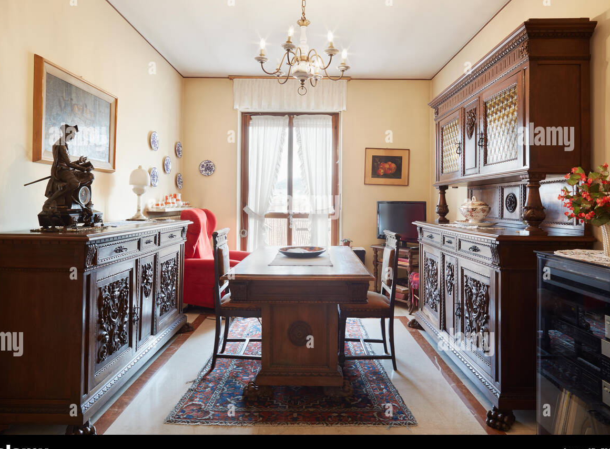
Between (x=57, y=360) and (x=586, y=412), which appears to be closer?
(x=586, y=412)

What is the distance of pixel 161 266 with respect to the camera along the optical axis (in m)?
3.26

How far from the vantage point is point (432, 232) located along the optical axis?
3.51 metres

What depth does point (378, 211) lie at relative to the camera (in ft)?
17.7

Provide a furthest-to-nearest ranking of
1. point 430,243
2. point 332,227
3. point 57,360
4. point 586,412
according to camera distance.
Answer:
1. point 332,227
2. point 430,243
3. point 57,360
4. point 586,412

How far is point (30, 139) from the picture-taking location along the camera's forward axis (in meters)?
2.55

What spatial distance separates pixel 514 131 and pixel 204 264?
10.9ft

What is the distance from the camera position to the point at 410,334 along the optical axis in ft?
12.3

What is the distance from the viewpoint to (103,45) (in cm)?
345

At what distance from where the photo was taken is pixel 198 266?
425 cm

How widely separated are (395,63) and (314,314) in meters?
3.89

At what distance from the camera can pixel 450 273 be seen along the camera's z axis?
304cm

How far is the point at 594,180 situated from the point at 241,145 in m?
4.75

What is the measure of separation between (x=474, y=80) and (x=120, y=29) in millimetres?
3451

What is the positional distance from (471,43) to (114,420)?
16.2 ft

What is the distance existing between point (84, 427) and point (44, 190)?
5.50 ft

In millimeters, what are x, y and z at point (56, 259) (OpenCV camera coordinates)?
(-1386, 198, 2054)

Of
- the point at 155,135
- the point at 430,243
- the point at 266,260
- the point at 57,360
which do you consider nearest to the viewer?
the point at 57,360

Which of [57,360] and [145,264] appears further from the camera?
[145,264]

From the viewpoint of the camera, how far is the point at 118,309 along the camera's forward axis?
2495 mm

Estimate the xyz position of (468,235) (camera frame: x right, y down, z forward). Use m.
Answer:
(1.19, 0.08, 2.61)

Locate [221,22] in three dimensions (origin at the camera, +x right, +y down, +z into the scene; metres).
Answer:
(-0.88, -2.14, 3.90)

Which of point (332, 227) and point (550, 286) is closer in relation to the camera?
point (550, 286)
